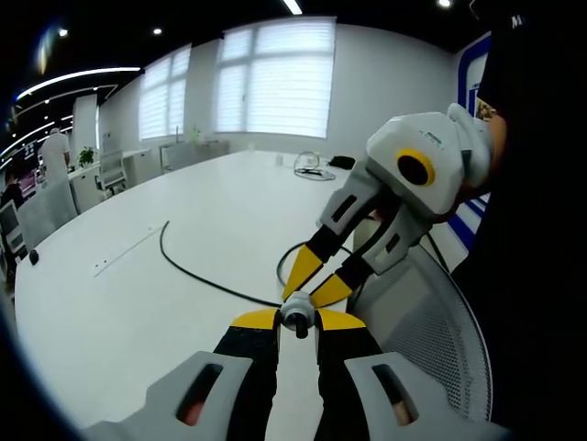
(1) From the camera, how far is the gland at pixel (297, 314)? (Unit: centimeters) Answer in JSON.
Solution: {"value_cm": 11.5}
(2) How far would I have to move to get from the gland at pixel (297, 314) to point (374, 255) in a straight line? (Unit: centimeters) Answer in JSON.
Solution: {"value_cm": 7.7}
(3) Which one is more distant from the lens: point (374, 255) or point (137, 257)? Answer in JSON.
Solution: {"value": "point (137, 257)"}
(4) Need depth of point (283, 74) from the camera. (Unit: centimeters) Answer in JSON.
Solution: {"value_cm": 210.5}
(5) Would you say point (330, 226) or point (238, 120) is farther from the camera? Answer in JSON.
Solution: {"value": "point (238, 120)"}
